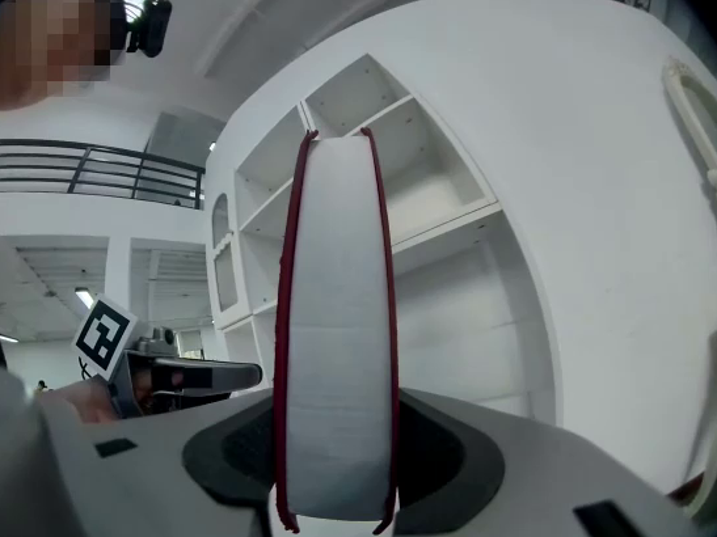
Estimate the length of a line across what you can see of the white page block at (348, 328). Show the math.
Actual size ≈ 4.4 cm
Opposite edges: (290, 328), (388, 328)
Size in the image = 388 - 290 = 98 px
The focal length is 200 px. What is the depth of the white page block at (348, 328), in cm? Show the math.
Depth = focal length * actual size / size in the image = 200 * 4.4 / 98 = 9.0 cm
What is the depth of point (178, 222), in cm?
173.2
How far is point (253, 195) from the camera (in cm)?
78.9
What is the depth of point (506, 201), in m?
0.252
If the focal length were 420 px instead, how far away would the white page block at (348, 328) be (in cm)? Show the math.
Depth = focal length * actual size / size in the image = 420 * 4.4 / 98 = 18.9 cm
